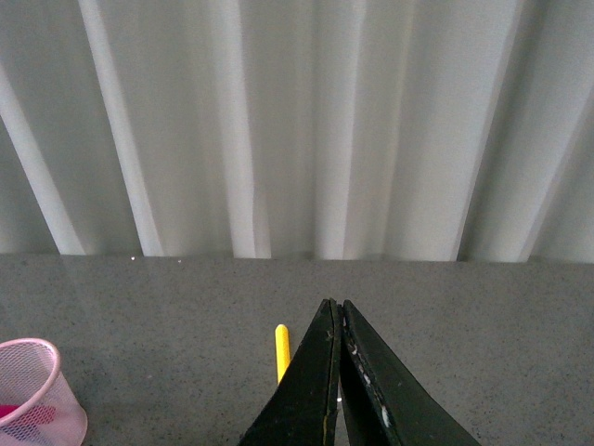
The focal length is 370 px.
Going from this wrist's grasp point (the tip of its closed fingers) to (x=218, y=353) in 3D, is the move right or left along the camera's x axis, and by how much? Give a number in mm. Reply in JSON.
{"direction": "left", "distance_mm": 105}

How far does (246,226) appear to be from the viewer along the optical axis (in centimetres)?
59.4

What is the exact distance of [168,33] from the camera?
47.1cm

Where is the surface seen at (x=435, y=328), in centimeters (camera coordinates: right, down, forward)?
(18.3, 13.3, 48.7)

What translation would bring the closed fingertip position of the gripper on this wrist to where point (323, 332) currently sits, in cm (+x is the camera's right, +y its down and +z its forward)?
(-0.2, 0.1, -1.7)

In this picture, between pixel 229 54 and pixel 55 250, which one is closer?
pixel 229 54

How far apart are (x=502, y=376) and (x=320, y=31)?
18.56 inches

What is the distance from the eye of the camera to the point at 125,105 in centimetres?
47.7

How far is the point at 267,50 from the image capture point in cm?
47.0

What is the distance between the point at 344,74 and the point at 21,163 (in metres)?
0.484

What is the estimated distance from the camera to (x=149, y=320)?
1.651 feet

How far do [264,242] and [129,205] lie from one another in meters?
0.245

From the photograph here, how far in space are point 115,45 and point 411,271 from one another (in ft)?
1.705

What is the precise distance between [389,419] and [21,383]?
0.425 metres

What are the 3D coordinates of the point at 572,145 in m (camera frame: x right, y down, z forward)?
(0.374, -0.112, 0.498)

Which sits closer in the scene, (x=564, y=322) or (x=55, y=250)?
(x=564, y=322)

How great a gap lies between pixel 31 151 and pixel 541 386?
71.7cm

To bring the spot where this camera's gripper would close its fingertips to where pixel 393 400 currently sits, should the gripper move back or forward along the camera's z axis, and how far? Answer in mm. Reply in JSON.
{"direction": "back", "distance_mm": 36}

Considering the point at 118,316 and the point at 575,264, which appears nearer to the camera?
the point at 118,316

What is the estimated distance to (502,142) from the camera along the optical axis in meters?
0.539

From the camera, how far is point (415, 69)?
48.8cm

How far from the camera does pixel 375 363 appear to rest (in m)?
0.073

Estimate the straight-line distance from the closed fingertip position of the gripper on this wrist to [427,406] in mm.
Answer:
41

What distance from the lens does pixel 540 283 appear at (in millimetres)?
562

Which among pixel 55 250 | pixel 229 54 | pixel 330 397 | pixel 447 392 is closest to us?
pixel 330 397

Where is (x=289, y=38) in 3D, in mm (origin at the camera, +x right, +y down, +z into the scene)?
(-11, -246, 479)

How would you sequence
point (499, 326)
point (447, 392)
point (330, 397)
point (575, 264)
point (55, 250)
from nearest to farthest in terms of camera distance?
point (330, 397) → point (447, 392) → point (499, 326) → point (575, 264) → point (55, 250)
